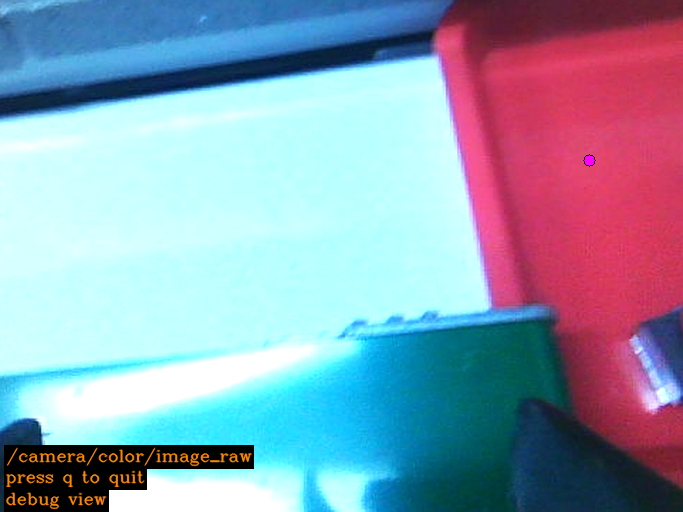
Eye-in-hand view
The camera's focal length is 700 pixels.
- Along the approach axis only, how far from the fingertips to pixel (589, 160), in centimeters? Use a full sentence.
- In the pointing direction, the distance still to close between the jaws and pixel (589, 160) is 24.4 cm.
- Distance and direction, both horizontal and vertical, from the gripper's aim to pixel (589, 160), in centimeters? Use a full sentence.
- For the TCP to aim directly at pixel (589, 160), the required in-plane correction is 15.0 cm right and 0.2 cm up.
